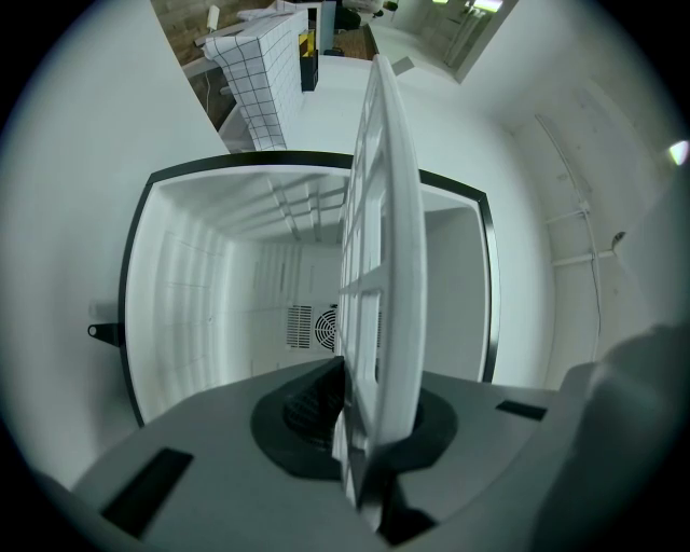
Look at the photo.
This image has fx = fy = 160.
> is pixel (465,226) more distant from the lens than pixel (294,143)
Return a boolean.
false
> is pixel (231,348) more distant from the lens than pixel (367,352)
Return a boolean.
true
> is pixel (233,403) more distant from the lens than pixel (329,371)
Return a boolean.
false
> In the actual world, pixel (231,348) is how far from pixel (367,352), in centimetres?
36.0
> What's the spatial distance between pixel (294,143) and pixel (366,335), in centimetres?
115.2
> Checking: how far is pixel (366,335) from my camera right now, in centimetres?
8.0
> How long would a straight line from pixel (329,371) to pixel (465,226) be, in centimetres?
22.2
